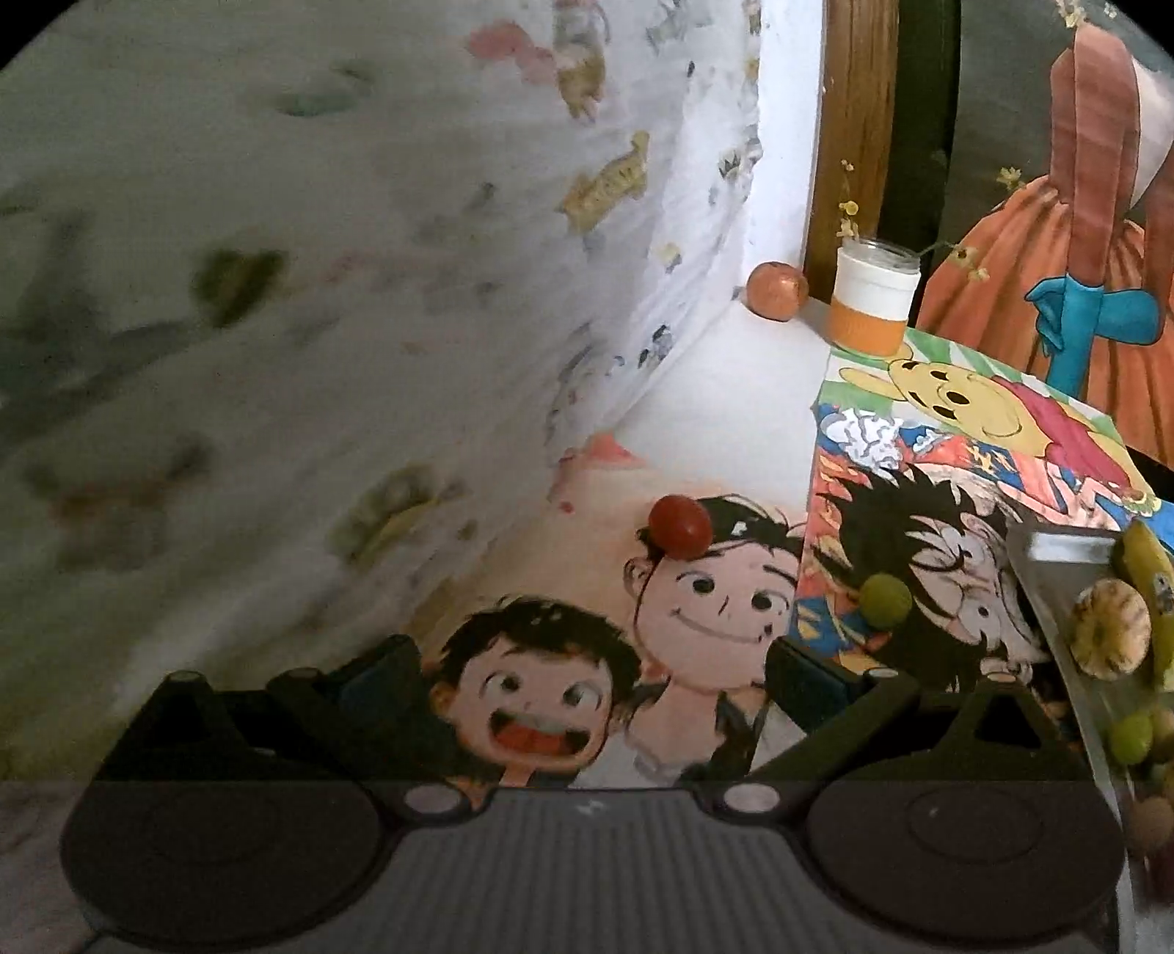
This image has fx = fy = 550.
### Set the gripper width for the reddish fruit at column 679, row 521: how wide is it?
0.030m.

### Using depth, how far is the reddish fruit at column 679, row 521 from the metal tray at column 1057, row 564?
0.259m.

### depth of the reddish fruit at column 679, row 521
0.247m.

